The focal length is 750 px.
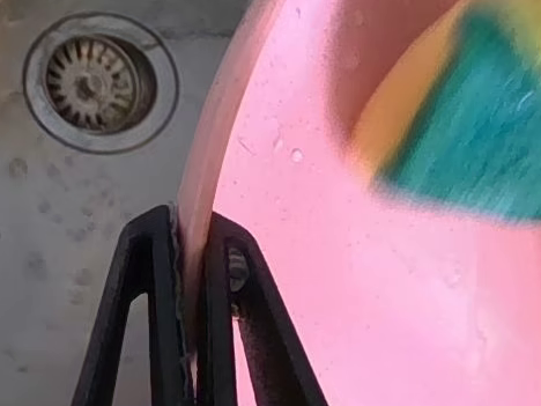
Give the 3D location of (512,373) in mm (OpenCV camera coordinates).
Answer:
(65, 47, 224)

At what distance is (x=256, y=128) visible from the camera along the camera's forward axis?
14.9 cm

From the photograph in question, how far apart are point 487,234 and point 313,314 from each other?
0.210 ft

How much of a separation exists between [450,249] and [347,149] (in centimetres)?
4.8

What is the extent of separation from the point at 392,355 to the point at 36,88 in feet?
1.423

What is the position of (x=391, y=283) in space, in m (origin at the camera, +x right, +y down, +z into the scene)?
(0.028, 0.020, 0.189)

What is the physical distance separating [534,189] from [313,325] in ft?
0.170

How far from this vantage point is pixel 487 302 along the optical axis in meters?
0.215

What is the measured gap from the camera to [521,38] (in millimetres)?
151

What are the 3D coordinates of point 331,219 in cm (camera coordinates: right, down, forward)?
(1.2, 0.4, 17.2)

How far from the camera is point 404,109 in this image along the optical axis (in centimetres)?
16.7

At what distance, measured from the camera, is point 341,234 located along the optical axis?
6.89 inches

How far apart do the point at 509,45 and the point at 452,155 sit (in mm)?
22

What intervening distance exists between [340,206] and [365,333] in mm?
33

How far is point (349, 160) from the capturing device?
174 millimetres

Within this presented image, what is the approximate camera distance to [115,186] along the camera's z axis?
547 millimetres

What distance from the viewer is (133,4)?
23.87 inches

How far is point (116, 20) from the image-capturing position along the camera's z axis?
59.6 cm
